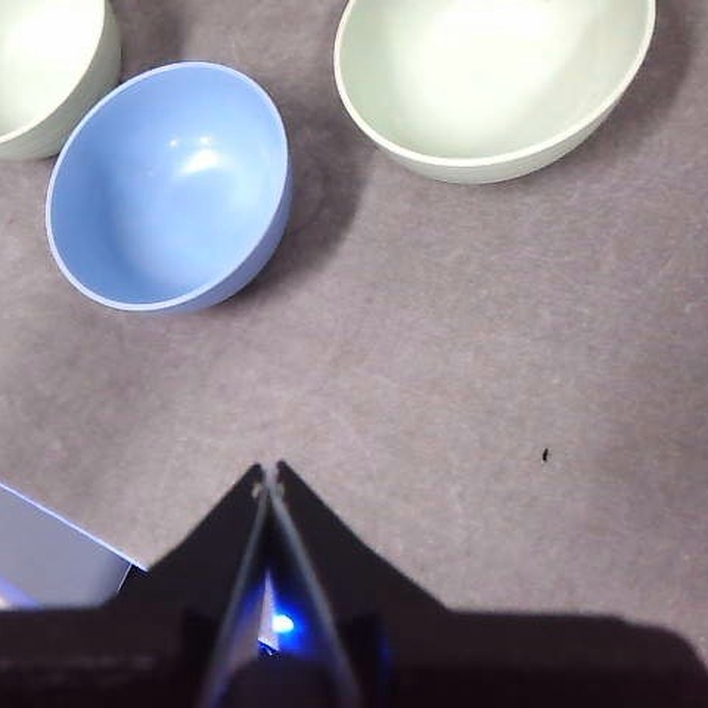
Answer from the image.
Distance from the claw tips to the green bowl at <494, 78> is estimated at 0.297 meters.
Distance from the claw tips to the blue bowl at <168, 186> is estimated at 0.294 meters.
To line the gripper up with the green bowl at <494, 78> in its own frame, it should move 0.118 meters right and 0.079 meters up.
